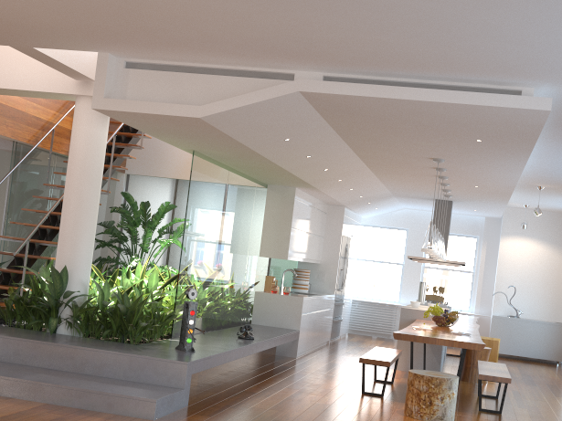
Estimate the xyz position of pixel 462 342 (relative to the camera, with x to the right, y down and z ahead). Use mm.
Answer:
(1738, 1265, 7621)

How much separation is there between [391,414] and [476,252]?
28.3ft

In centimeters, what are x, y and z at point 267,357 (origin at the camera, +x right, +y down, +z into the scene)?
(-17, 189, 1035)

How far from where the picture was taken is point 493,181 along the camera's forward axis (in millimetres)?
9750

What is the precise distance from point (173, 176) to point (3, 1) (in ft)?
21.9

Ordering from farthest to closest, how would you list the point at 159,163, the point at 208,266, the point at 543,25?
the point at 159,163, the point at 208,266, the point at 543,25

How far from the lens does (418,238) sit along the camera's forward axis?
15514 mm

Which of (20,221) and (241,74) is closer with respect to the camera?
(241,74)

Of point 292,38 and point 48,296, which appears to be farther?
point 48,296

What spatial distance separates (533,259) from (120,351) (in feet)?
31.9

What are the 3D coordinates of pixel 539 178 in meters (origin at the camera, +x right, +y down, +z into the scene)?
(3.34, -0.41, 10.33)

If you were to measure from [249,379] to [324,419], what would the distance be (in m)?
1.88

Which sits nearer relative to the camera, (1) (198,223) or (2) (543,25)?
(2) (543,25)

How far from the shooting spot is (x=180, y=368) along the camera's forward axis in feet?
21.5

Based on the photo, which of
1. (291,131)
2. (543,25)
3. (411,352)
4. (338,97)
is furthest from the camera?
(411,352)

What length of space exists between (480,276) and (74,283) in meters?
9.45

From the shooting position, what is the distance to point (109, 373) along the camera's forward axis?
6.68 meters

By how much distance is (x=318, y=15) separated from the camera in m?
4.73

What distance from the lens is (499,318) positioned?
1411 centimetres

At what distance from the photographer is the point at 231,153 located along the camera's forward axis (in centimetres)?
811

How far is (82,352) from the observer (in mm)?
6752

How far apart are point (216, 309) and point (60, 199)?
2129mm

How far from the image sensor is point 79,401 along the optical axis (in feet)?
20.0
